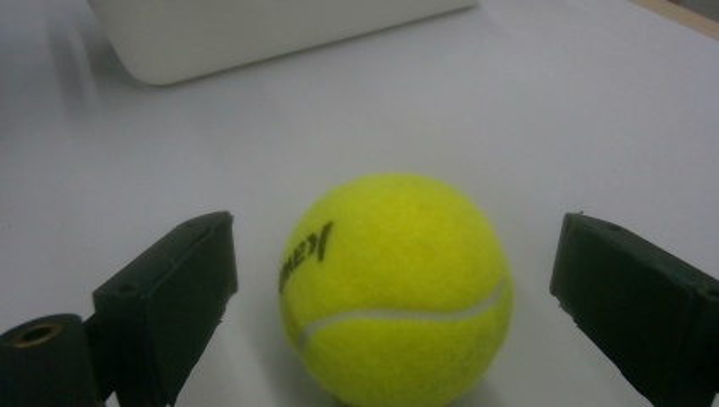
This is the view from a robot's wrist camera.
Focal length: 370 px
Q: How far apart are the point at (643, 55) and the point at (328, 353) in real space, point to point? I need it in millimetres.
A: Around 307 mm
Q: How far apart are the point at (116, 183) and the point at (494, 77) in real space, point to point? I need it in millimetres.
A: Around 222 mm
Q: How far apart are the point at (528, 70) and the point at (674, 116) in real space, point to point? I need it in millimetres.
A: Around 88 mm
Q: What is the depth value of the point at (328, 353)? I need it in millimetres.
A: Around 85 mm
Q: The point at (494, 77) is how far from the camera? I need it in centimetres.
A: Around 23.5 cm
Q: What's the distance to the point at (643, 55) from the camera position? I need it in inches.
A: Around 10.2 in
